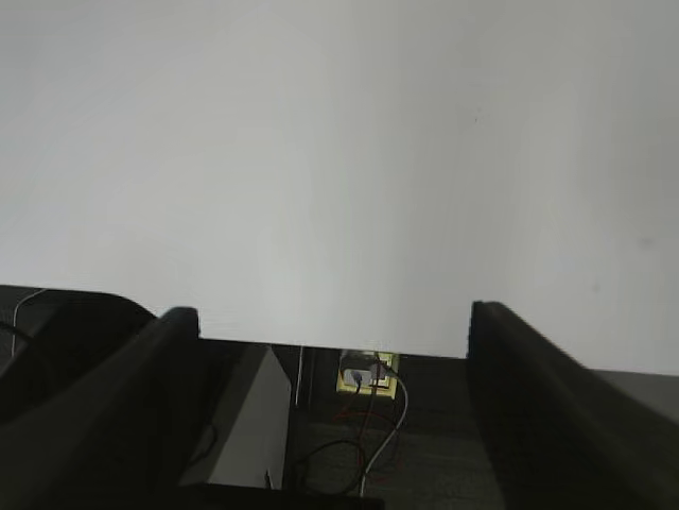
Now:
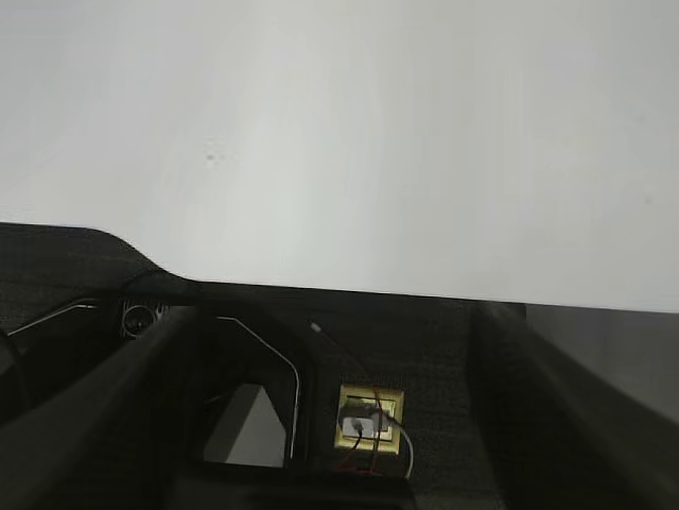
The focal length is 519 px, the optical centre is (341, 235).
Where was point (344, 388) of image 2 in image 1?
hidden
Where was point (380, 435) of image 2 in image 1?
[378, 382]
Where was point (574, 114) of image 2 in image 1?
[532, 195]
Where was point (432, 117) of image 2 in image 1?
[401, 197]
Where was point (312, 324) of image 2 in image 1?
hidden
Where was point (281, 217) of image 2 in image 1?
[267, 284]
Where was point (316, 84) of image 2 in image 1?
[296, 166]
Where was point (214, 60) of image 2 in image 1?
[203, 143]
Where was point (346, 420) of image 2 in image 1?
[346, 371]
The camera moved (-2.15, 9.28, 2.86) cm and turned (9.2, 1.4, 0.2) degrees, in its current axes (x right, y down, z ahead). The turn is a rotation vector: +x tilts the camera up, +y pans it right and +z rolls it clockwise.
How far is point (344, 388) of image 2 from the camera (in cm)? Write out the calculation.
Match in image 1: hidden, so can't triangulate
Estimated depth ≈ 94.6 cm
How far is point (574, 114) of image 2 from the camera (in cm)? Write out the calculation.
Match in image 1: (532, 195)
Lens distortion: small
Corrected for the turn = (532, 195) rotated by (-9.2, -1.4, -0.2) degrees = (518, 278)
Parallax in y = 278 - 114 = 164 px
Pixels from centre = 278 - 235 = 43 px
Depth = (focal length × move down - pixels from centre × move ahead) / parallax = (519 × 9.28 - 43 × 2.86) / 164 = (4816.32 - 122.98) / 164 = 4693.34 / 164 = 28.6 cm
